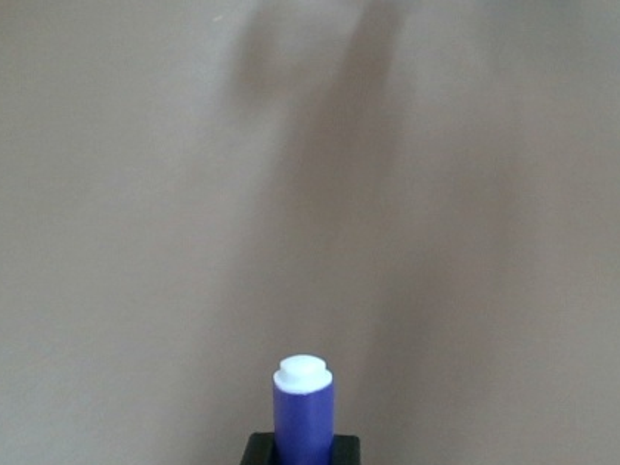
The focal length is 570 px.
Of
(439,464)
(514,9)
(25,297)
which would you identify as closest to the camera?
(25,297)

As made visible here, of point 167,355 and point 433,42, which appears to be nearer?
point 167,355

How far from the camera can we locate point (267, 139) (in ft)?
1.352

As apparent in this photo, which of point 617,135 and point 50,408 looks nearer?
point 50,408

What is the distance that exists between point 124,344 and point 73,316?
0.032 meters

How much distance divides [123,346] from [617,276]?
0.377 m

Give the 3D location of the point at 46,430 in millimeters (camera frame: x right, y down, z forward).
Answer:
(-138, 104, 302)

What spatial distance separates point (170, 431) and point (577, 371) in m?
0.285

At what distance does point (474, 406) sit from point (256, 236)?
0.597ft

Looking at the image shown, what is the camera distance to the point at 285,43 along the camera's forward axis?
45.7 centimetres

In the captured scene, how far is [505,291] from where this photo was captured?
0.415 metres

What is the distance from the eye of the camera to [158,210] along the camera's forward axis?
1.199 ft

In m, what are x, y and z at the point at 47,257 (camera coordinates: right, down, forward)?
(-0.150, 0.015, 0.334)

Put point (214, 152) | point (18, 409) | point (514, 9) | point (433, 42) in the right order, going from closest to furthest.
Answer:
point (18, 409) → point (214, 152) → point (433, 42) → point (514, 9)

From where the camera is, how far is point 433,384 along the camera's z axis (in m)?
0.367

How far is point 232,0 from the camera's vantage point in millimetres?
461

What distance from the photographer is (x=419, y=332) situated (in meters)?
0.380

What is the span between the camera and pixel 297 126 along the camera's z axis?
0.425m

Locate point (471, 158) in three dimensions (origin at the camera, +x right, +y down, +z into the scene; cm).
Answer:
(13.1, -6.0, 46.0)

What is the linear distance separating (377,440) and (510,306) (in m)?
0.147

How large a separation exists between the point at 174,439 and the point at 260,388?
55 millimetres

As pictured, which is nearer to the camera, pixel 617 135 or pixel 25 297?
pixel 25 297

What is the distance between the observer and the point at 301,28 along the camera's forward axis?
0.468 metres
